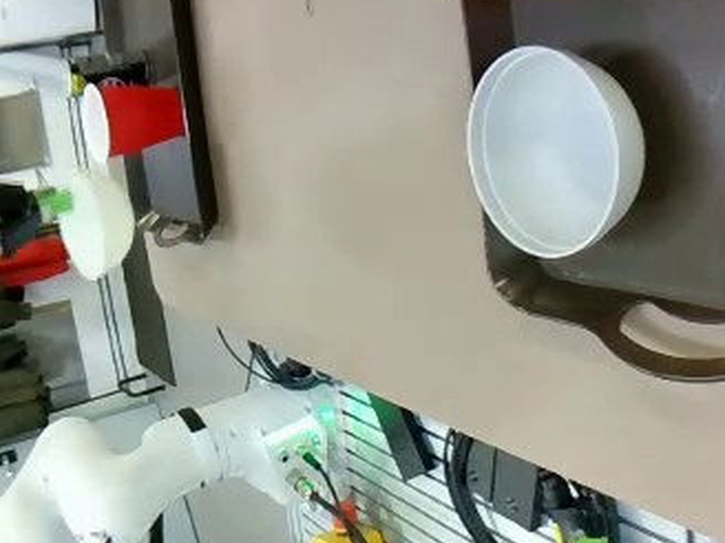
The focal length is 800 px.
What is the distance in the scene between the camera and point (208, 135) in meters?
0.928

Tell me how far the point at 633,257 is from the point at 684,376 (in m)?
0.085

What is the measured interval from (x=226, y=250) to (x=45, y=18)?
336.5 cm

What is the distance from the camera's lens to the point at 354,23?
0.631 meters

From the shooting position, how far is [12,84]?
3.873 metres

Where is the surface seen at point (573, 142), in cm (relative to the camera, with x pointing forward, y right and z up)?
(46.2, 12.5, 7.8)

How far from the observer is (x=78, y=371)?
416.7cm

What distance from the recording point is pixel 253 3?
763 millimetres

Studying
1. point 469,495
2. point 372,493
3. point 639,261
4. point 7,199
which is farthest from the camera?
point 372,493

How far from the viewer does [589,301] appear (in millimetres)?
470

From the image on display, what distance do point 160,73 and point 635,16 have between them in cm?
74.5

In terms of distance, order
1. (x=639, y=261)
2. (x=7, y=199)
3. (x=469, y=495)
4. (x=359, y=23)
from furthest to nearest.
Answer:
(x=469, y=495), (x=7, y=199), (x=359, y=23), (x=639, y=261)

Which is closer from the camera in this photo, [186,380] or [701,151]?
[701,151]

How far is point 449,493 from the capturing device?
900mm

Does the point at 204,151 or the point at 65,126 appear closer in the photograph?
the point at 204,151

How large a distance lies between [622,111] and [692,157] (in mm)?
48

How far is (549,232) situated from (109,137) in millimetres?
614

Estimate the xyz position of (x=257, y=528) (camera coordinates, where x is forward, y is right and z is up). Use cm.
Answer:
(340.8, -46.2, -114.1)

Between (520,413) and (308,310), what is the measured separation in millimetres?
308

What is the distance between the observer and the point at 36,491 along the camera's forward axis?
3.187 feet

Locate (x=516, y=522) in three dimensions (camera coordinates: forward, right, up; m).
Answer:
(0.801, 0.163, -0.260)

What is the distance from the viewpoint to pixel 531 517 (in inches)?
30.61

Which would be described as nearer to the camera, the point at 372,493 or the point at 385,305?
the point at 385,305
